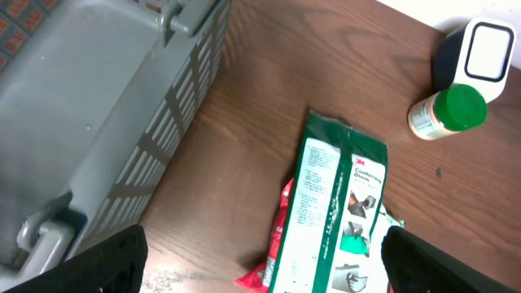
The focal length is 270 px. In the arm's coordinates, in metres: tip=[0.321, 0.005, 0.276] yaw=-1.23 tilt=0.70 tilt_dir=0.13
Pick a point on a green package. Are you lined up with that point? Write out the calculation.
Green package: at (322, 263)
Going straight down, the gripper lands at: (225, 215)
Offset right in the picture ≈ 0.121 m
Offset up in the picture ≈ -0.056 m
Picture right, in the arm's axes = (cos(yaw), sin(yaw)) = (cos(-1.23), sin(-1.23)) = (0.334, -0.942)
Picture up, in the arm's axes = (-sin(yaw), cos(yaw)) = (0.942, 0.334)
Move = offset right × picture right + offset up × picture up = 0.121 × (0.334, -0.942) + (-0.056) × (0.942, 0.334) = (-0.012, -0.133) m
Target = tip + move = (0.321, 0.005) + (-0.012, -0.133) = (0.309, -0.128) m
Length of the move = √((-0.012)² + (-0.133)²) = 0.134 m
Lined up (within 0.02 m)? 0.134 ≥ 0.02, so no
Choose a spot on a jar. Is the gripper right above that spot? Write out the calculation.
Jar: at (449, 113)
Going straight down, the gripper lands at: (225, 215)
Offset right in the picture ≈ 0.301 m
Offset up in the picture ≈ 0.142 m
Picture right, in the arm's axes = (cos(yaw), sin(yaw)) = (cos(-1.23), sin(-1.23)) = (0.334, -0.942)
Picture up, in the arm's axes = (-sin(yaw), cos(yaw)) = (0.942, 0.334)
Move = offset right × picture right + offset up × picture up = 0.301 × (0.334, -0.942) + 0.142 × (0.942, 0.334) = (0.234, -0.236) m
Target = tip + move = (0.321, 0.005) + (0.234, -0.236) = (0.555, -0.231) m
Length of the move = √(0.234² + (-0.236)²) = 0.332 m
Lined up (within 0.02 m)? 0.332 ≥ 0.02, so no
